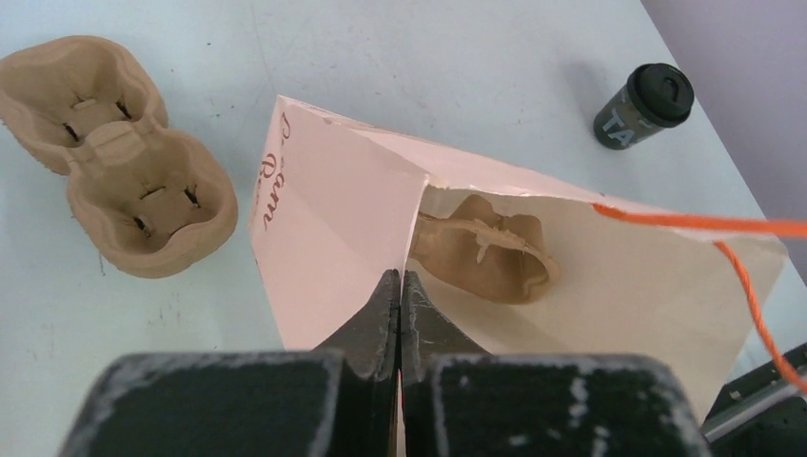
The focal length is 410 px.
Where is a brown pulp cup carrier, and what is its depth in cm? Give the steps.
Location: (82, 105)
Edges: (38, 46), (198, 259)
Span in the image = sqrt((198 - 38)^2 + (259 - 46)^2) = 266 px
Real span: about 21.8 cm
Distance from the camera = focal length * real span / span in the image = 410 * 21.8 / 266 = 33.6 cm
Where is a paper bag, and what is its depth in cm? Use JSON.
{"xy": [615, 286], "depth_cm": 26.0}
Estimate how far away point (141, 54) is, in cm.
43.1
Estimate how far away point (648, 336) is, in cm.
24.4
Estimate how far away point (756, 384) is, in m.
0.516
